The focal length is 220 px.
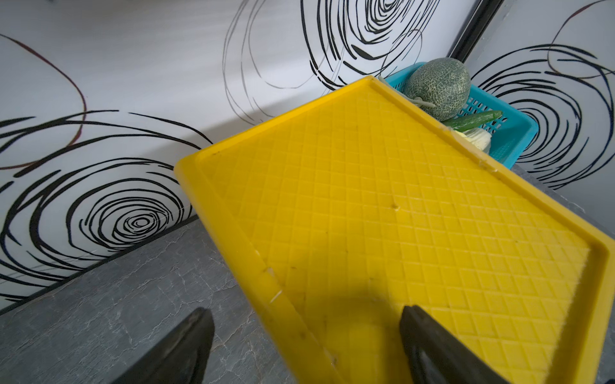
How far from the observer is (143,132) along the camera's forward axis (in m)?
0.253

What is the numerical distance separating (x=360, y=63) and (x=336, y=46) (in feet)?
0.244

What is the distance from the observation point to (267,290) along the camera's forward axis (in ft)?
0.310

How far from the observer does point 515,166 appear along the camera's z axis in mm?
498

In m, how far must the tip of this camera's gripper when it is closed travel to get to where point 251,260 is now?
0.033

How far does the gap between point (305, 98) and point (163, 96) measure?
0.682ft

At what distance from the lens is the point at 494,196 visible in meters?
0.143

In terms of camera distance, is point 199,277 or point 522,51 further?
point 522,51

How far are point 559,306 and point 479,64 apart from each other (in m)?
0.637

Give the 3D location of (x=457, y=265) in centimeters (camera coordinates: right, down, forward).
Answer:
(8.1, 3.6, 11.5)

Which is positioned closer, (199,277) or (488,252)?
(488,252)

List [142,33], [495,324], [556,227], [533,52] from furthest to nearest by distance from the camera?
[533,52] > [142,33] > [556,227] > [495,324]

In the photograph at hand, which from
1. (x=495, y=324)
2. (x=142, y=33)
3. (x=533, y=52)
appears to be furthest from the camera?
(x=533, y=52)

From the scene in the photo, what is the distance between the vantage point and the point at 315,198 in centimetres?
12.7

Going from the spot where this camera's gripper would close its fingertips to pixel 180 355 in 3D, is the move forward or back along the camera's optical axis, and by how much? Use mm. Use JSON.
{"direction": "back", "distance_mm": 25}

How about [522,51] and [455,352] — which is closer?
[455,352]

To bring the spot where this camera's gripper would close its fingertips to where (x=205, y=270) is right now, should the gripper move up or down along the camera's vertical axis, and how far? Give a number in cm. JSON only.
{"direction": "down", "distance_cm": 5.4}

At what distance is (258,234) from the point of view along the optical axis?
0.110 m

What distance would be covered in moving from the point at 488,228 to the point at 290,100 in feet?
1.000

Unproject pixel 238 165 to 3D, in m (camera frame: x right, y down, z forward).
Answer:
(-0.041, -0.016, 0.131)

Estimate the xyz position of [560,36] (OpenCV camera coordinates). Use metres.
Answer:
(0.499, -0.288, 0.420)

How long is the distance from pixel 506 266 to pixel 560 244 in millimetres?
43

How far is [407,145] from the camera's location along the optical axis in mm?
160

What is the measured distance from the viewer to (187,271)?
30.7 centimetres

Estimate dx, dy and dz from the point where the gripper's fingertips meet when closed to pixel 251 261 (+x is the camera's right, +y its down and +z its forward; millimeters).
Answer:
(-25, -21, 5)

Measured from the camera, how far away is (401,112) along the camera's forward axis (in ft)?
0.591

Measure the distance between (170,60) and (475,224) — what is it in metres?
0.298
